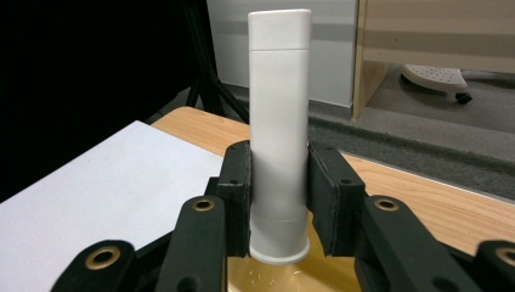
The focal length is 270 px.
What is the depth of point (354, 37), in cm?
113.8
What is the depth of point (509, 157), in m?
1.048
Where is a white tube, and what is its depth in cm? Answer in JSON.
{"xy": [273, 140], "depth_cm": 8.7}
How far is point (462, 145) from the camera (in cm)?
113.6
